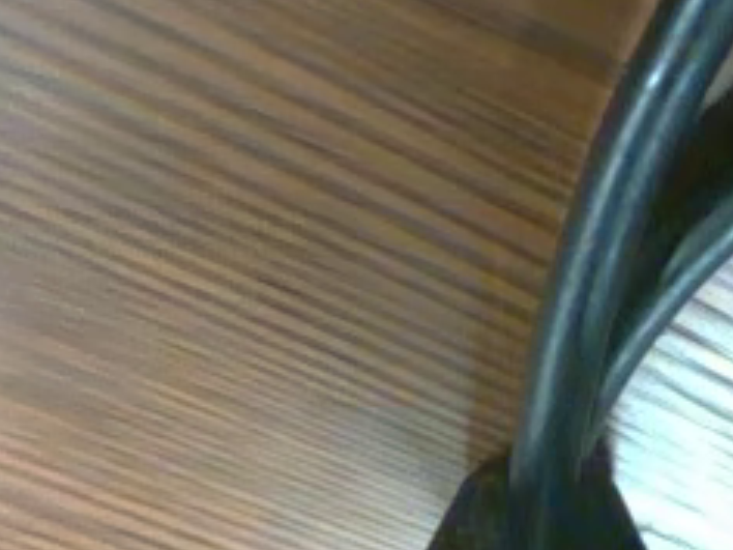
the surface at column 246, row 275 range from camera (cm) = 9
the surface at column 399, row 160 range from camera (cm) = 8
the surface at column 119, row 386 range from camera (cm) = 10
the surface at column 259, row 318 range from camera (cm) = 9
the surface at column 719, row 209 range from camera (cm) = 8
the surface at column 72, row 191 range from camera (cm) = 9
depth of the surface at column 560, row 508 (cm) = 8
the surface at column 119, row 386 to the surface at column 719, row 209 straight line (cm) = 6
